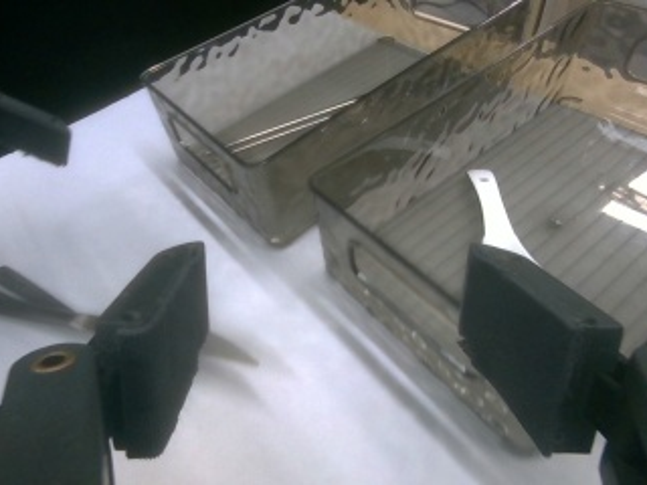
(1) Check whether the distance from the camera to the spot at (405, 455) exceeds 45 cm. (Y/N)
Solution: N
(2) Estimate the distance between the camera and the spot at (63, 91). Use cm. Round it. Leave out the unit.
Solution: 56
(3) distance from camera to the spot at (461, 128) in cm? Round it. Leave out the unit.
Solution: 30
